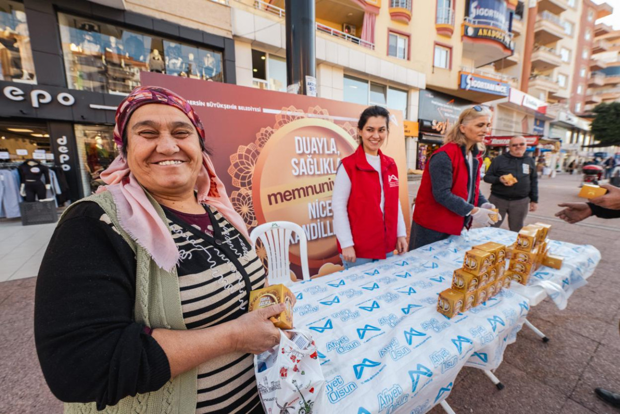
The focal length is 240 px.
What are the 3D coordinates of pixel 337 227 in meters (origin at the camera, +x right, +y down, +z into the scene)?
(0.23, 0.18, 2.08)

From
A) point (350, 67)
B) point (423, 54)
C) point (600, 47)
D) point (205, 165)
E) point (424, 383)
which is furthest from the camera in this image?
point (600, 47)

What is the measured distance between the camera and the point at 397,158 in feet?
14.1

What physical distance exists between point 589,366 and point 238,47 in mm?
9856

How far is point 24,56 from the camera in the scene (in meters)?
6.09

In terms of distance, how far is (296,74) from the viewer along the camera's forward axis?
374 centimetres

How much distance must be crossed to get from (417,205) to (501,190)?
248cm

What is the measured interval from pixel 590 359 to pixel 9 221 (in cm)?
1102

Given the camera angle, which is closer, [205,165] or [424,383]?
[424,383]

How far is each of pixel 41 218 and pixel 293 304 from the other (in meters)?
8.10

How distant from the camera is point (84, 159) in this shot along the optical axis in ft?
22.6

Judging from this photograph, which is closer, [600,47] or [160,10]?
[160,10]

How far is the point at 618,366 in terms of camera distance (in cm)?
190

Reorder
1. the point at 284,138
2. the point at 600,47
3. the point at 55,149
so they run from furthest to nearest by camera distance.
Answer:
the point at 600,47
the point at 55,149
the point at 284,138

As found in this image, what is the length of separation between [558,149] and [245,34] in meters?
31.3

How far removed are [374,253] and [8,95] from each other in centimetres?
911

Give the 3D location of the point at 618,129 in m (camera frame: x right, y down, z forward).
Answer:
(23.15, -5.79, 18.06)

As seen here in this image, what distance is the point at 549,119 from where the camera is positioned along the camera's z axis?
77.0ft

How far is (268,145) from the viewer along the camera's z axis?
306cm

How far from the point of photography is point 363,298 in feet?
4.65

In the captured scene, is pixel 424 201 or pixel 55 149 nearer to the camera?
pixel 424 201

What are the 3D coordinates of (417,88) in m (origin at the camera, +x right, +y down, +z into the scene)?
(5.61, -6.18, 12.55)

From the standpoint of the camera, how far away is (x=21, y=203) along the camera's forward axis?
563cm
